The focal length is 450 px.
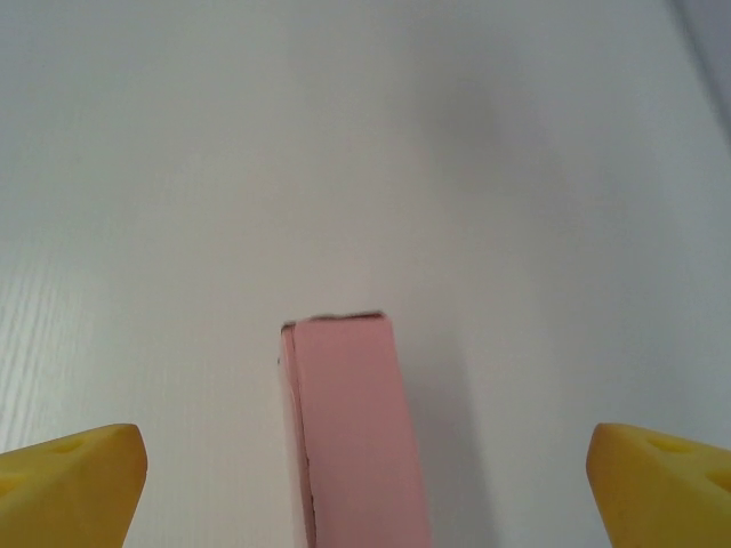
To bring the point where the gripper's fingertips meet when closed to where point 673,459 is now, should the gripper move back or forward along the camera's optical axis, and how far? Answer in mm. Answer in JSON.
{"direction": "back", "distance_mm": 19}

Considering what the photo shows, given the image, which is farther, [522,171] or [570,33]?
[570,33]

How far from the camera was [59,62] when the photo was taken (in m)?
0.30

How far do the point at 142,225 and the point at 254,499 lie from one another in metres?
0.17

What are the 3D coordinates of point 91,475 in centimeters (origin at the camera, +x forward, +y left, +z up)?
(7.6, 4.7, -3.5)

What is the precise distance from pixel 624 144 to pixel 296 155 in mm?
294

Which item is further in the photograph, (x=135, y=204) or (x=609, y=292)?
(x=609, y=292)

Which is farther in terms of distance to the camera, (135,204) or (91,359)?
(135,204)

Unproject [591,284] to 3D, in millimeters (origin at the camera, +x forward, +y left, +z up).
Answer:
(330, -166, -9)

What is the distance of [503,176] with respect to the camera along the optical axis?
13.81 inches

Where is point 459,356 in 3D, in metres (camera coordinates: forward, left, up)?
(0.286, -0.059, -0.053)

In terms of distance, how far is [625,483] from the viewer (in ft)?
0.27

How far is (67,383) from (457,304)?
0.754 ft

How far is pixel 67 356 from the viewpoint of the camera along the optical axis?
0.767ft

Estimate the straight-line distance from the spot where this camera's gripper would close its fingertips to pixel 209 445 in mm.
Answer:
172

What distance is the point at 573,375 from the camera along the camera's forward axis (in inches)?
11.75

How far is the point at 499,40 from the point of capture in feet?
1.35

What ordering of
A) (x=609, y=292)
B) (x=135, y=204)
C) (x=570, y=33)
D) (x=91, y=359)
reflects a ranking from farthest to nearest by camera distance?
(x=570, y=33) > (x=609, y=292) > (x=135, y=204) > (x=91, y=359)

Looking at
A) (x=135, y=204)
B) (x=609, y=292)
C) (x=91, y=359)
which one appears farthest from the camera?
(x=609, y=292)

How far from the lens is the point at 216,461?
0.758 ft

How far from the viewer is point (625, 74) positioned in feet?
1.43

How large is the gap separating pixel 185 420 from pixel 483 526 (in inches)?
6.90

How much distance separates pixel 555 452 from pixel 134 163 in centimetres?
32.3

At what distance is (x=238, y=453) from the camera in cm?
23.5

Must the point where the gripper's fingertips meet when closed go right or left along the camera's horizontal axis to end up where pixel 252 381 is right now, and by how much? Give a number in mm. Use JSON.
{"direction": "left", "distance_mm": 65}

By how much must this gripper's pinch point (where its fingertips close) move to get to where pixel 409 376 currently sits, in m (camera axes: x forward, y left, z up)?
(0.180, -0.025, -0.027)

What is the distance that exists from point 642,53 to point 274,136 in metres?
0.40
